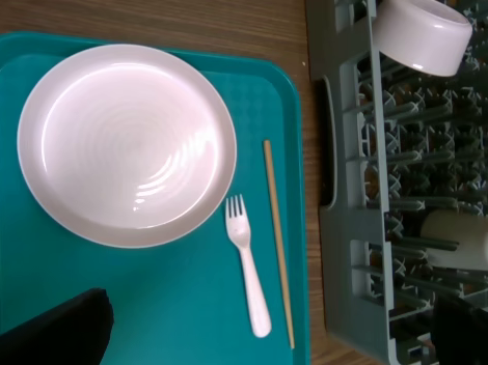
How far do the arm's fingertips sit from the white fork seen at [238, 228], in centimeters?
About 26.6 cm.
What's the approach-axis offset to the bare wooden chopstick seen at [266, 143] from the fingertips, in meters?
About 0.288 m.
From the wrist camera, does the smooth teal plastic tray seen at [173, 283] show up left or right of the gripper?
Left.
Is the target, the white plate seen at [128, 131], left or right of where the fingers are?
Left.
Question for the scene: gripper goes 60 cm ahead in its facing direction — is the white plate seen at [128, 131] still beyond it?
No.
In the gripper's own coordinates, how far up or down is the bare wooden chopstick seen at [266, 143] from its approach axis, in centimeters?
4.9 cm down.
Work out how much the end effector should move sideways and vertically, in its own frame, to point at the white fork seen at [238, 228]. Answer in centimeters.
3.7 cm to the left, 12.5 cm down.
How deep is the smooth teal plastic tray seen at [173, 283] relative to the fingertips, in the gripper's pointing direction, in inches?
About 7.5 in.
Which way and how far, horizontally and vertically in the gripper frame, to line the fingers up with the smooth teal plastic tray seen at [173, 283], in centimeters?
9.9 cm to the left, 16.3 cm down.
